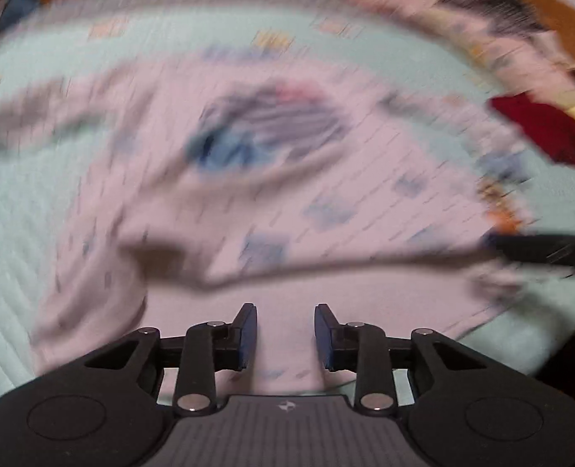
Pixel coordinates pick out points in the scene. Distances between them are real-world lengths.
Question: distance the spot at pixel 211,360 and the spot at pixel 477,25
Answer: 1190 mm

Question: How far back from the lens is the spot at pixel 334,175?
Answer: 225 mm

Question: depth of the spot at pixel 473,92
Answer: 498 mm

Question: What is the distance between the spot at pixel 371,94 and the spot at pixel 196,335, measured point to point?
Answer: 337 mm

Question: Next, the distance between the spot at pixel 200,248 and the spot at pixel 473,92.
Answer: 610 mm

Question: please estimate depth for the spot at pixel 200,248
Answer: 166 mm

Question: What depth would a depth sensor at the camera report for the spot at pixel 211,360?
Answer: 80 mm

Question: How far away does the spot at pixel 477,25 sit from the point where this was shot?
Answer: 733 mm

